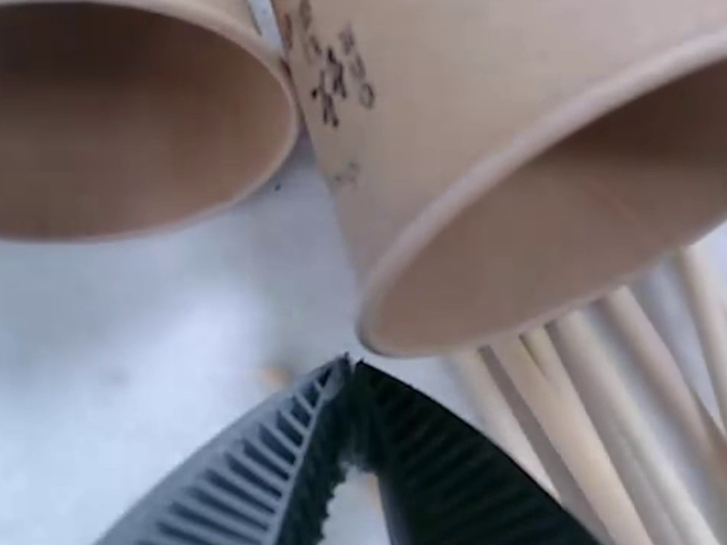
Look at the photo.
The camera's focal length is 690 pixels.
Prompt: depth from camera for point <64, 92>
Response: Maybe 150mm.

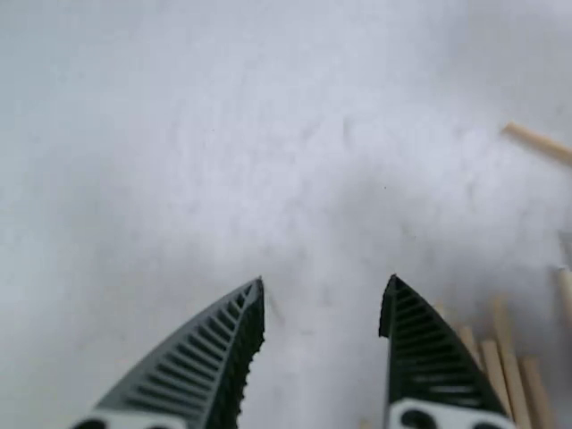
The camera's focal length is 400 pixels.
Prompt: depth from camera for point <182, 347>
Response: Maybe 93mm.

